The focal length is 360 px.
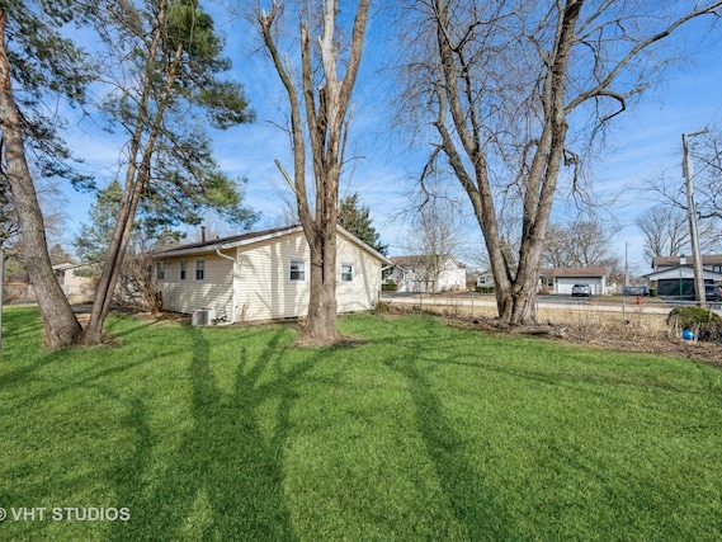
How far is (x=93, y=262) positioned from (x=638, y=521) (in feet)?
91.0

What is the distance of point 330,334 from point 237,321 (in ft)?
15.8

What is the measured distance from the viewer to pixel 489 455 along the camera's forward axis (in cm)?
303

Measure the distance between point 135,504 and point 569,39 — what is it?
12.0 m

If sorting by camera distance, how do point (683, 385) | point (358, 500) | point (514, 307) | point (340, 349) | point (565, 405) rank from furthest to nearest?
point (514, 307) → point (340, 349) → point (683, 385) → point (565, 405) → point (358, 500)

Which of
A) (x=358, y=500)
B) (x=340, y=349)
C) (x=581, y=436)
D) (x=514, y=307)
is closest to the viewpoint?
(x=358, y=500)

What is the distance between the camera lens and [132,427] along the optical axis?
347 cm

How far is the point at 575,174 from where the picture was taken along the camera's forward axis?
1046 centimetres

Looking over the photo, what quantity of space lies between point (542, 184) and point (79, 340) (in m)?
11.6

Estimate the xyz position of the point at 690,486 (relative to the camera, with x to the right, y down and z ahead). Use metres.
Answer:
(2.35, 1.54, 2.62)

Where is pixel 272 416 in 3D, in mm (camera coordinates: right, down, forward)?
(-929, 1520, 3760)

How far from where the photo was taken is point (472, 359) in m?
6.49

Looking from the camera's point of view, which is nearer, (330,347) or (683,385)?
(683,385)

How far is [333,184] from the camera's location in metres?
7.83

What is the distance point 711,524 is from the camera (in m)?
2.22

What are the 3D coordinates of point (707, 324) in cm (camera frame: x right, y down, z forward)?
(836, 129, 891)

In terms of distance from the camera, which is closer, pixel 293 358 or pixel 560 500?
pixel 560 500

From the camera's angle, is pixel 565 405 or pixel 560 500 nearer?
pixel 560 500

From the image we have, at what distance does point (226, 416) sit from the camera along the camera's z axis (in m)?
3.75

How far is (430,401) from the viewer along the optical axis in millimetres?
4272

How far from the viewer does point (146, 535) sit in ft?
6.74

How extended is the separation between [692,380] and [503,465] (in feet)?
14.7

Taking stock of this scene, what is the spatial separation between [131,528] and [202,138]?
863cm
